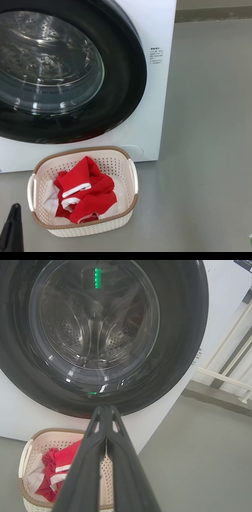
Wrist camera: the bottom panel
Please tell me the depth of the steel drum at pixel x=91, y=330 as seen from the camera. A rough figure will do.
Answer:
Around 45 cm
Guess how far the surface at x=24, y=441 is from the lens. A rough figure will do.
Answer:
Around 57 cm
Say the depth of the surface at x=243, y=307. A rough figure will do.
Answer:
Around 140 cm
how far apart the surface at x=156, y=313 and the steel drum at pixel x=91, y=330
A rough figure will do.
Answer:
Around 16 cm
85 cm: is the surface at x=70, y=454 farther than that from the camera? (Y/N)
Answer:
N
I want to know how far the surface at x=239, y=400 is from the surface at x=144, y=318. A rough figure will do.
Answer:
Around 168 cm
